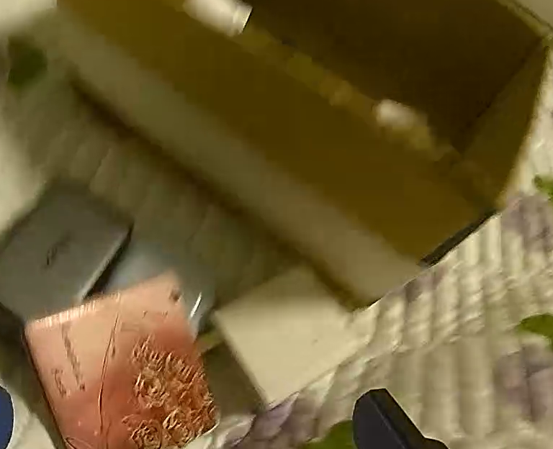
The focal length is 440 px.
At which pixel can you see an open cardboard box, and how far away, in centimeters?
[258,98], 15.8 centimeters

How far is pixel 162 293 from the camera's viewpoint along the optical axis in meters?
0.17

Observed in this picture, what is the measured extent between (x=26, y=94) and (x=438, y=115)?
0.921 feet

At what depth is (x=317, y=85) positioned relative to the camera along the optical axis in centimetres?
14.1

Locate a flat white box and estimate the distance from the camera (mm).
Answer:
[286, 336], 186 mm

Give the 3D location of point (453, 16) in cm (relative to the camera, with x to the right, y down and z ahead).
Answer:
(12.5, -13.9, 25.9)

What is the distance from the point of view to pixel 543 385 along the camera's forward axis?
151 mm

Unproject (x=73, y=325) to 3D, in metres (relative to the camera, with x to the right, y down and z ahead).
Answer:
(-0.071, 0.035, 0.141)

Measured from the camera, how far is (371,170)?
0.15 m

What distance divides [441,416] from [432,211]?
0.254 feet

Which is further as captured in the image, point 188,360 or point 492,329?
point 492,329

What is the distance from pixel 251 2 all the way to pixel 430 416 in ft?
1.02

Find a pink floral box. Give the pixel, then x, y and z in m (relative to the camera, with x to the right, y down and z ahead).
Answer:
(128, 386), at (-0.053, 0.060, 0.149)

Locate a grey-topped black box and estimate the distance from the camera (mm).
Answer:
[56,257], 157 mm

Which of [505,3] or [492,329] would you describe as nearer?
[492,329]

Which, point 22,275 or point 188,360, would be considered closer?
point 22,275

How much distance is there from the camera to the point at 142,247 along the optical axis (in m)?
0.20

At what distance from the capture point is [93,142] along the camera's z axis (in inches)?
8.88

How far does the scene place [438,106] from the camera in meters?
0.31

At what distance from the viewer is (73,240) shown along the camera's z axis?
0.540ft

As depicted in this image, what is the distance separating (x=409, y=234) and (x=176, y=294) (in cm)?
9.5
